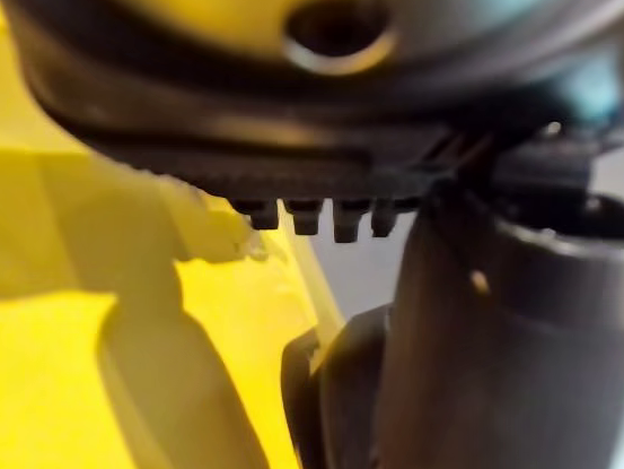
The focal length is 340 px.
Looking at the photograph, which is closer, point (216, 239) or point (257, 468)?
point (257, 468)

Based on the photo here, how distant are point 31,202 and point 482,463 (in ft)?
0.362

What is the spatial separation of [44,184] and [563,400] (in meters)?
0.118

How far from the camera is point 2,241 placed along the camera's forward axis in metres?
0.076

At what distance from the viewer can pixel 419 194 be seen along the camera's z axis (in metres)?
0.067

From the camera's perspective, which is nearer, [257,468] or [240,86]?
[240,86]

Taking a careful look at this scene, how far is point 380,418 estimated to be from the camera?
75 mm

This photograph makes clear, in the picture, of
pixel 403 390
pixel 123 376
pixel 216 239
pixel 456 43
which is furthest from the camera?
pixel 216 239

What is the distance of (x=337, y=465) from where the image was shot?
0.332 ft

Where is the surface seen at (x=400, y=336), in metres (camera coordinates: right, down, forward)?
(0.018, 0.020, 0.065)

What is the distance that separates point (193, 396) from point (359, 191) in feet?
0.258

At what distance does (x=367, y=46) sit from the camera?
43 millimetres

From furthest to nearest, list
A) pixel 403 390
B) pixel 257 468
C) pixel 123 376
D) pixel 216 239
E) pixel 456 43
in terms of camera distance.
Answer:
pixel 216 239 > pixel 257 468 > pixel 123 376 > pixel 403 390 > pixel 456 43

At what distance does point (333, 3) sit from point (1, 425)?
86 millimetres

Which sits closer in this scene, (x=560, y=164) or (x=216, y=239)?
(x=560, y=164)

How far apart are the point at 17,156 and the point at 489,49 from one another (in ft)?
0.338

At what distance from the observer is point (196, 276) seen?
0.123 m

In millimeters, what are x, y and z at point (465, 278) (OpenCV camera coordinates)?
(24, 7, 51)

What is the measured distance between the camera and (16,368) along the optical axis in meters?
0.067

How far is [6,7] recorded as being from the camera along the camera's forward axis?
42mm

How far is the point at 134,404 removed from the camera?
84 millimetres

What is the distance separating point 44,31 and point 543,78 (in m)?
0.061

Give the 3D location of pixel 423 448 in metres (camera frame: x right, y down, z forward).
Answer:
(0.021, 0.041, 0.061)
